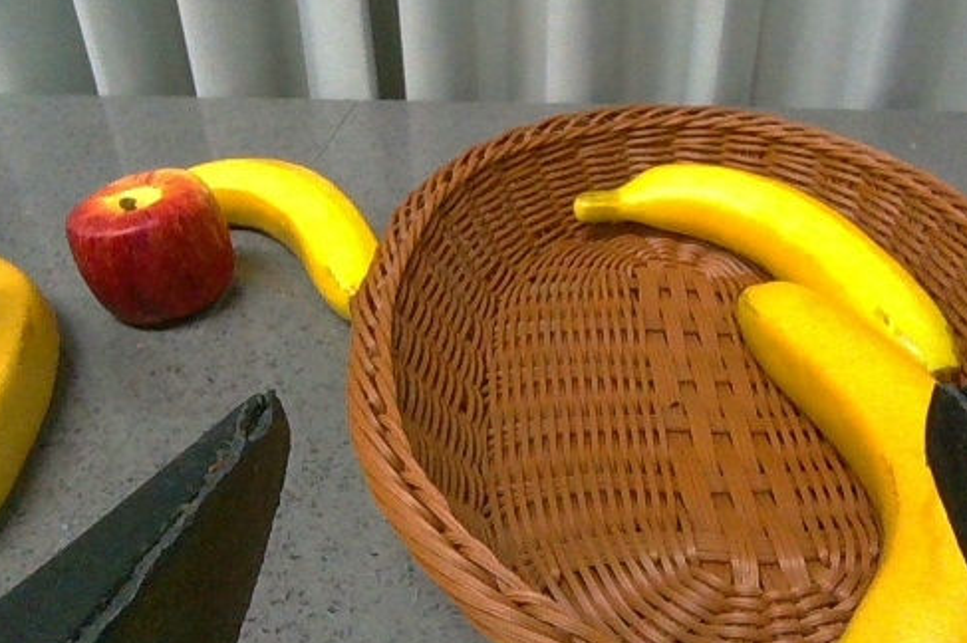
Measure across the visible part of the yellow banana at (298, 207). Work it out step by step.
True span ≈ 4.1 cm
Edge pixels: (274, 237), (323, 177)
Span in the image = √((323 − 274)² + (237 − 177)²) = 77 px
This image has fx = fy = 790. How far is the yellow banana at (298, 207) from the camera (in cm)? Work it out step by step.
Distance from the camera = focal length × true span ÷ span in the image = 790 × 4.1 ÷ 77 = 42.1 cm
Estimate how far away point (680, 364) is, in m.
0.334
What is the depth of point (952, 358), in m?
0.290
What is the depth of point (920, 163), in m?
0.536
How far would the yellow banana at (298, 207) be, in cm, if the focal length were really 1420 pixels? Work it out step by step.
Distance from the camera = focal length × true span ÷ span in the image = 1420 × 4.1 ÷ 77 = 75.6 cm
